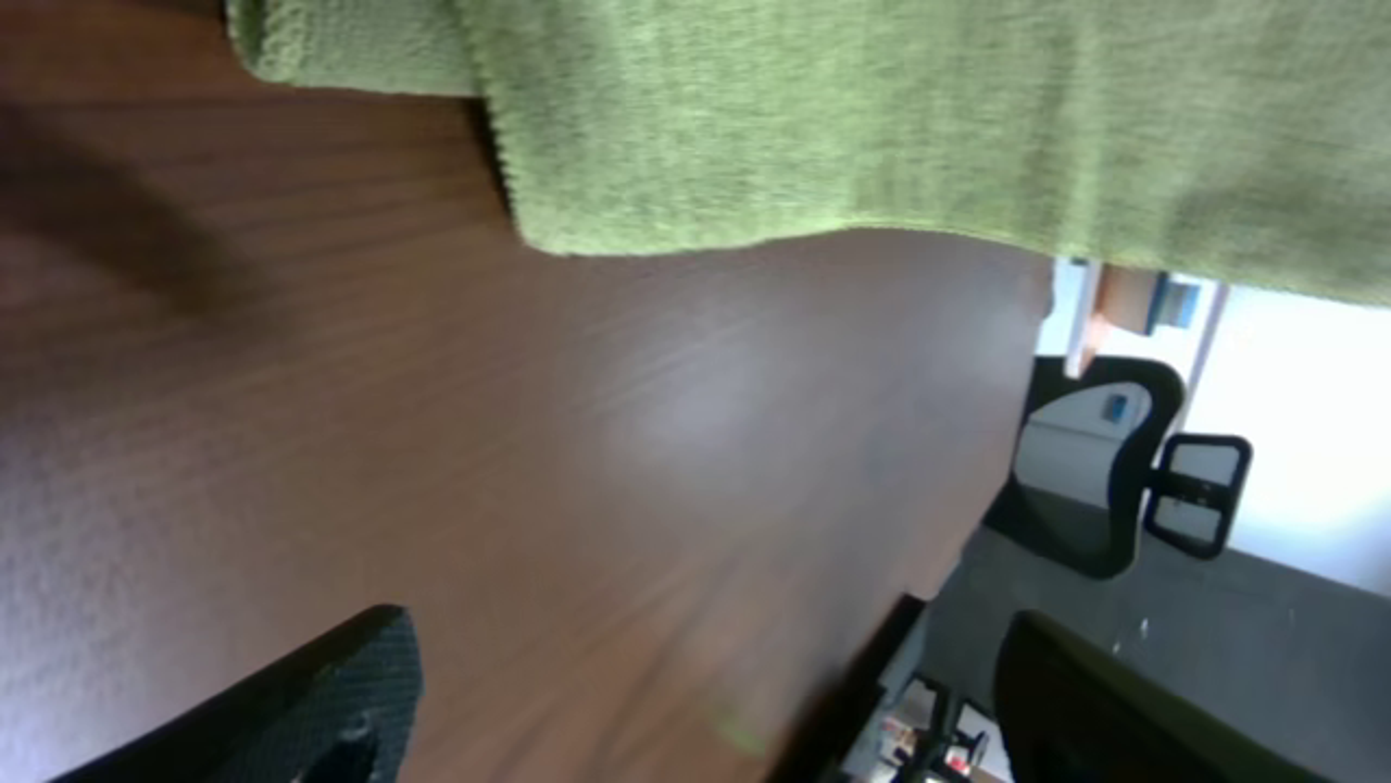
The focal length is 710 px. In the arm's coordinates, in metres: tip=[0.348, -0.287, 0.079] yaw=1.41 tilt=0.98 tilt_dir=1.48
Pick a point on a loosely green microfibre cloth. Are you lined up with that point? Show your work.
Loosely green microfibre cloth: at (1142, 133)
Spot straight below the gripper: (331, 462)
Offset right in the picture ≈ 0.132 m
Offset up in the picture ≈ 0.062 m
Picture right, in the arm's axes = (cos(yaw), sin(yaw)) = (cos(1.41), sin(1.41)) = (0.160, 0.987)
Picture up, in the arm's axes = (-sin(yaw), cos(yaw)) = (-0.987, 0.160)
Move = offset right × picture right + offset up × picture up = 0.132 × (0.160, 0.987) + 0.062 × (-0.987, 0.160) = (-0.040, 0.140) m
Goal = tip + move = (0.348, -0.287) + (-0.040, 0.140) = (0.308, -0.147) m
Length of the move = √((-0.040)² + 0.140²) = 0.146 m
Lined up (within 0.02 m)? 0.146 ≥ 0.02, so no
